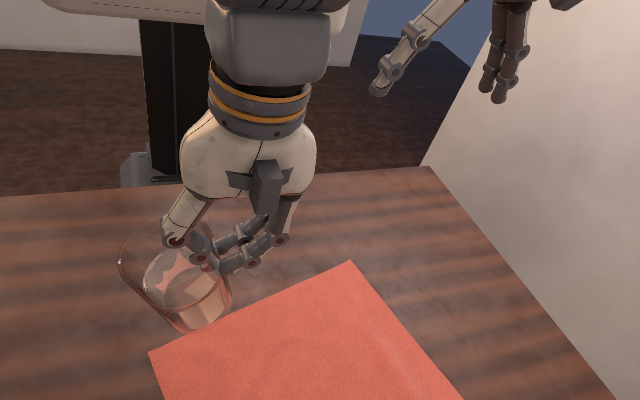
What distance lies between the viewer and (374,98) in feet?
8.542

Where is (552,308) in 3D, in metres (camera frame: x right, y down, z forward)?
(0.884, 0.413, 1.457)

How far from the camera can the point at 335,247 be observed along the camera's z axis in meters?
0.599

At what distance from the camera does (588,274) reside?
1324 mm

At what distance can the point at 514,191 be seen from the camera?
156.0 cm

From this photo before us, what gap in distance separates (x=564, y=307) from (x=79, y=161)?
198.9 centimetres

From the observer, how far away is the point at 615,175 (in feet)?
3.997

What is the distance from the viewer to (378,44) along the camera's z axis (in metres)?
3.343

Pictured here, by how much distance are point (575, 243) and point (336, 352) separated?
124.6 cm

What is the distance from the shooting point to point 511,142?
61.08 inches

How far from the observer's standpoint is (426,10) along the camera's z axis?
1.079 feet

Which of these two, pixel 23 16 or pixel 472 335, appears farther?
pixel 23 16

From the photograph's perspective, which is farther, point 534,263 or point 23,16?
point 23,16

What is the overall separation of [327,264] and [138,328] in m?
0.261

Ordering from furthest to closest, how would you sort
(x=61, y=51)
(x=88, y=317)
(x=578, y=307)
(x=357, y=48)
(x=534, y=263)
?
(x=357, y=48) > (x=61, y=51) > (x=534, y=263) > (x=578, y=307) > (x=88, y=317)

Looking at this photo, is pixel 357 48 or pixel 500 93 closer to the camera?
pixel 500 93

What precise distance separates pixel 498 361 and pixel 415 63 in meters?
3.084

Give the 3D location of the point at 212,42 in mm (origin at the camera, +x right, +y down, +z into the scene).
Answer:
(-56, -82, 198)

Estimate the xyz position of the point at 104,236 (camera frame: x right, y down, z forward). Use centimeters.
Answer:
(-29.2, 4.9, 51.8)

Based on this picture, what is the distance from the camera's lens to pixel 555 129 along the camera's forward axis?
1.381m

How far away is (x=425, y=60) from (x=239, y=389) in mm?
3390

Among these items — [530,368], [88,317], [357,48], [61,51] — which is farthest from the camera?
[357,48]

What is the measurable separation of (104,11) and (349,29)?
2234 mm
